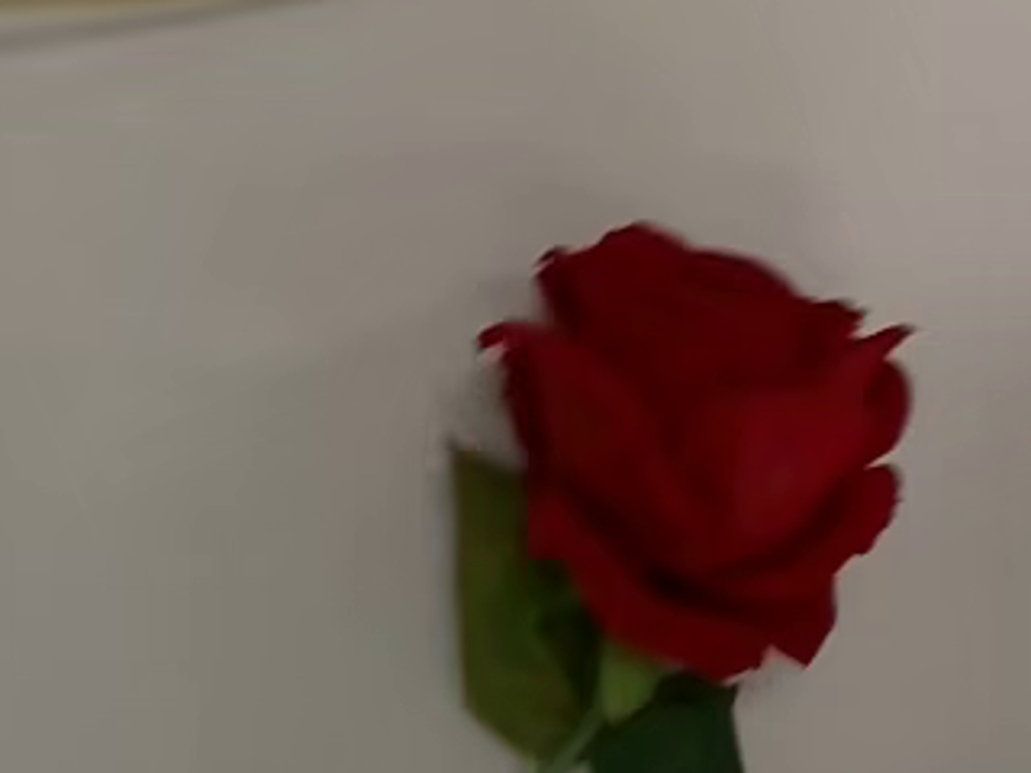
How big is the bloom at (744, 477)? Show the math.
True size: about 7.9 cm
Endpoints: (505, 370), (878, 537)
Size in the image = sqrt((878 - 505)^2 + (537 - 370)^2) = 409 px
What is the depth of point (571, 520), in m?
0.216
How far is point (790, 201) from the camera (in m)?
0.308
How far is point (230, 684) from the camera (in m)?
0.235
